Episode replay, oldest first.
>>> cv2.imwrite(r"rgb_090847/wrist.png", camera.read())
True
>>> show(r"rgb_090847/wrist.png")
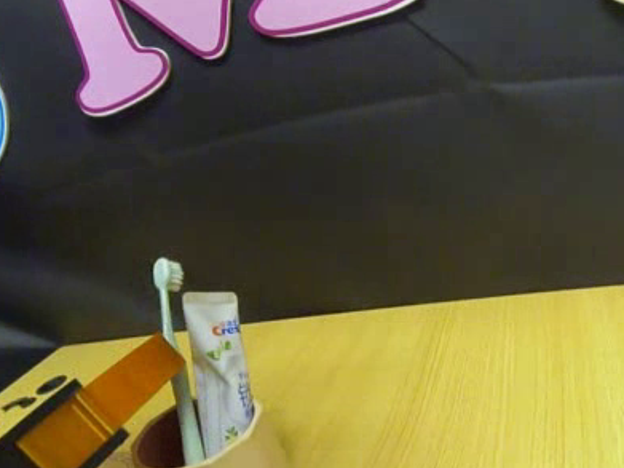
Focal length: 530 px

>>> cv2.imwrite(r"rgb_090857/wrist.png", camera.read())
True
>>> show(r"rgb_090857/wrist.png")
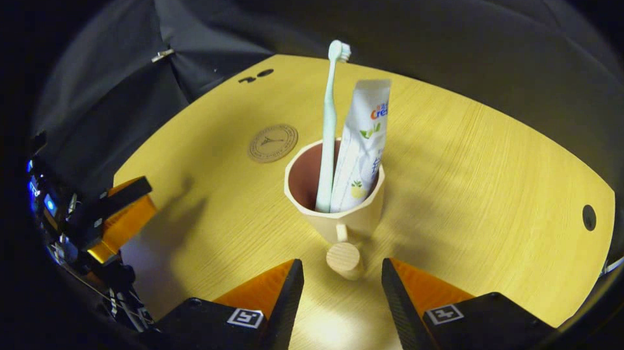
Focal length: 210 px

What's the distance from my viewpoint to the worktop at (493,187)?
0.183 meters
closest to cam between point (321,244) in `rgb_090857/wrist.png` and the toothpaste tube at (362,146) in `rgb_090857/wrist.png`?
The toothpaste tube at (362,146) in `rgb_090857/wrist.png`
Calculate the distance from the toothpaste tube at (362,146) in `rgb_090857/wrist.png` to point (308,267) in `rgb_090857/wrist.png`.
0.158 meters
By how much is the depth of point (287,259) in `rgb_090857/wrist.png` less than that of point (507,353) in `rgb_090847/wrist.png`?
0.158 meters
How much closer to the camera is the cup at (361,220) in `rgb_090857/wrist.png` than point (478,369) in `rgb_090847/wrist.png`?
0.215 meters
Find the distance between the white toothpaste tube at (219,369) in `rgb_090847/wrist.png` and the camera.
0.228 meters
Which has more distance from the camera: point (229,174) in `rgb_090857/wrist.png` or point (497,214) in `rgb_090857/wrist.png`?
Point (229,174) in `rgb_090857/wrist.png`
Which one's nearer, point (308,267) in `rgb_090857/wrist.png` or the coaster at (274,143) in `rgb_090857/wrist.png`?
Point (308,267) in `rgb_090857/wrist.png`
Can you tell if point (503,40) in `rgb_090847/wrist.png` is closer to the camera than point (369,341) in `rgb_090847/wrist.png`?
Yes
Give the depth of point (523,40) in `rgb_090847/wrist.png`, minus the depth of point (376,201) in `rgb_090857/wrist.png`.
0.218 meters
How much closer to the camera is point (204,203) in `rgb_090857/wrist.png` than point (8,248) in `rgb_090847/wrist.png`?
0.359 meters
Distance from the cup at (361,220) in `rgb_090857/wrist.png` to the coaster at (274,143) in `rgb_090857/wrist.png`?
0.239 meters
